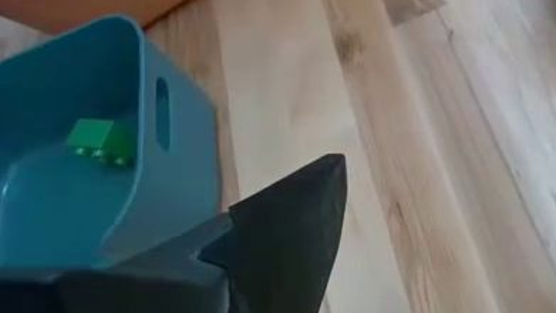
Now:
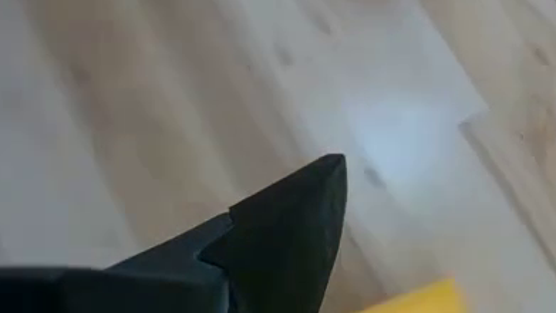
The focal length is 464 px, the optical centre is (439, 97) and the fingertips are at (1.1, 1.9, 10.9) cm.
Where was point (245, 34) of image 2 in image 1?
[527, 184]
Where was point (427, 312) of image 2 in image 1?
out of view
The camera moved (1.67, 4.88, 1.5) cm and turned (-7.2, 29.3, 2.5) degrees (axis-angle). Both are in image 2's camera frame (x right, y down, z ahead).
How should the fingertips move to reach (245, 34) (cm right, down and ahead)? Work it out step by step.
Match in image 1: (527, 184)
Lens distortion: small
Without the rotation = (527, 184) rotated by (7.2, -29.3, -2.5) degrees = (286, 127)
Parallax in y = 127 - 34 = 93 px
Pixels from centre = 127 - 97 = 30 px
Depth = (focal length * move down - pixels from centre * move ahead) / parallax = (464 * 4.88 - 30 * 1.5) / 93 = (2264.32 - 45) / 93 = 2219.32 / 93 = 23.9 cm
Right of the camera = (x - centre x) * depth / focal length = (245 - 439) * 23.9 / 464 = -10.0 cm
Down from the camera = (y - centre y) * depth / focal length = (34 - 97) * 23.9 / 464 = -3.2 cm
Offset = (right, down, depth) - fingertips = (-10.0, -3.2, 23.9) - (1.1, 1.9, 10.9) = (-11.1, -5.1, 13.0) cm
Between the fingers? no
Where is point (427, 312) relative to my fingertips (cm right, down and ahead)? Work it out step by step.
Match in image 1: out of view, so can't triangulate
Estimated depth: about 19.2 cm
Right of the camera = (x - centre x) * depth / focal length = (427 - 439) * 19.2 / 464 = -0.5 cm
Down from the camera = (y - centre y) * depth / focal length = (312 - 97) * 19.2 / 464 = 8.9 cm
Offset = (right, down, depth) - fingertips = (-0.5, 8.9, 19.2) - (1.1, 1.9, 10.9) = (-1.6, 7.0, 8.3) cm
Between the fingers? no
